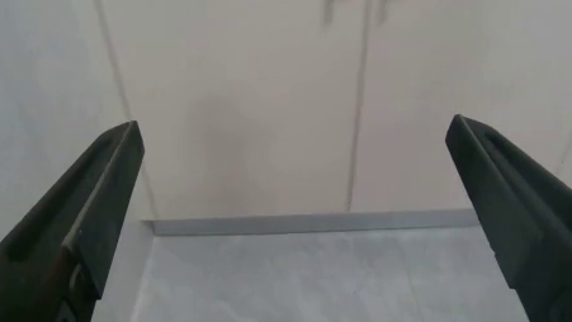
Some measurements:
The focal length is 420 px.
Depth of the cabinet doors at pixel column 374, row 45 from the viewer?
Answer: Maybe 654 mm.
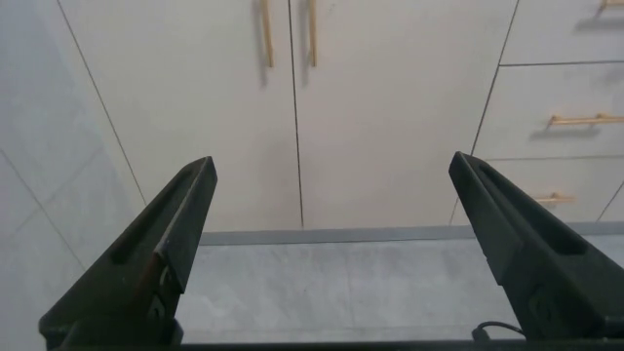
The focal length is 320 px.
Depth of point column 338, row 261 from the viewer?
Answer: Maybe 909 mm.
